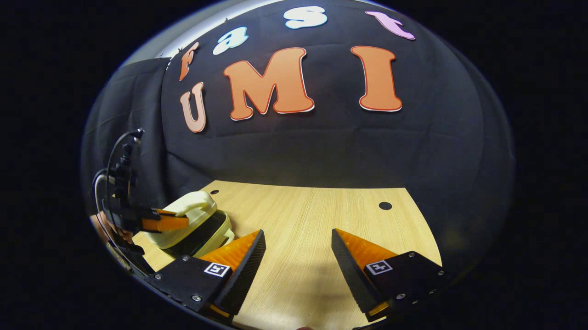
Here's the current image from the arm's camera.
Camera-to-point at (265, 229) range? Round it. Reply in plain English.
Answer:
Its depth is about 18 in.
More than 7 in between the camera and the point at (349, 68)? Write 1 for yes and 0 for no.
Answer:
1
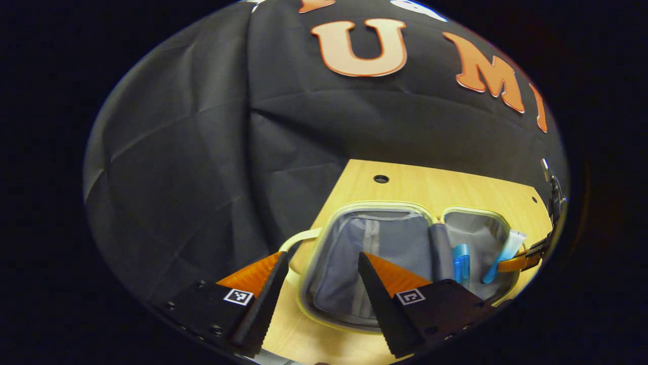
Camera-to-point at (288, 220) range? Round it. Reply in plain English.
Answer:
Its depth is about 36 in.
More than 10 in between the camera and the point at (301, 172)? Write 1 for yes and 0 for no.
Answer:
1
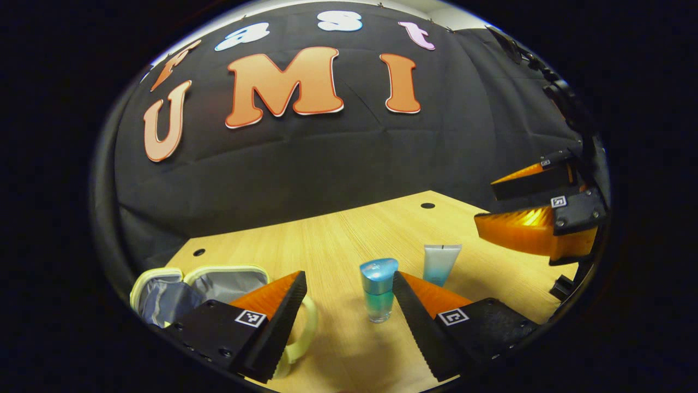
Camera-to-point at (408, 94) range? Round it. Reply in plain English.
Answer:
Its depth is about 20 in.
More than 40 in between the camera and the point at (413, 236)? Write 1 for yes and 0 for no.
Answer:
0
